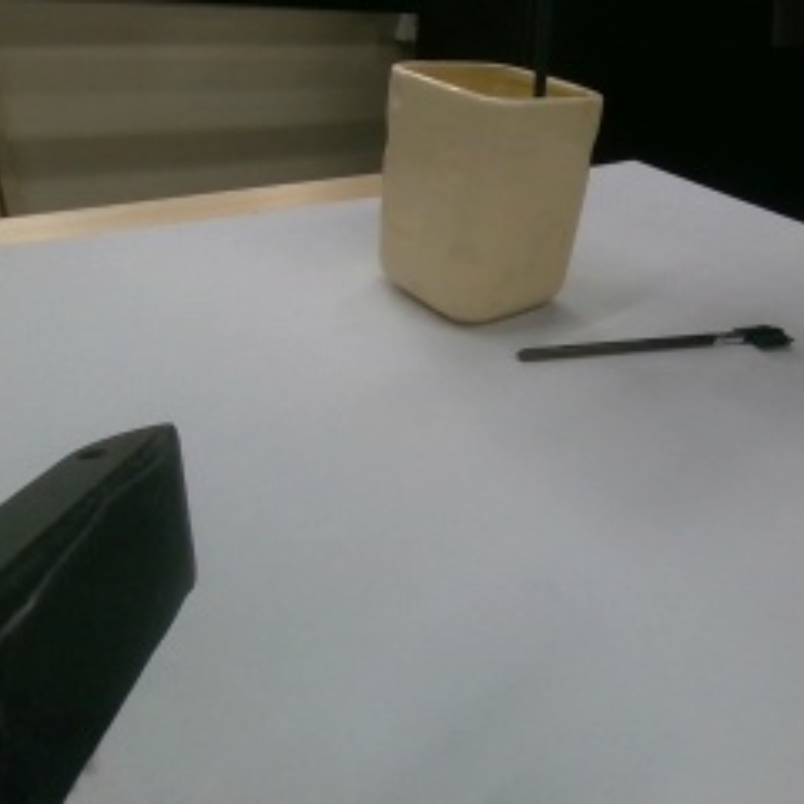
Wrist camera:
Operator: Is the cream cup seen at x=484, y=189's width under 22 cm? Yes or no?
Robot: Yes.
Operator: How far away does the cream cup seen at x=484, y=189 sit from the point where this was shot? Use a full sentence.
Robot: The depth of the cream cup seen at x=484, y=189 is 32.4 cm.
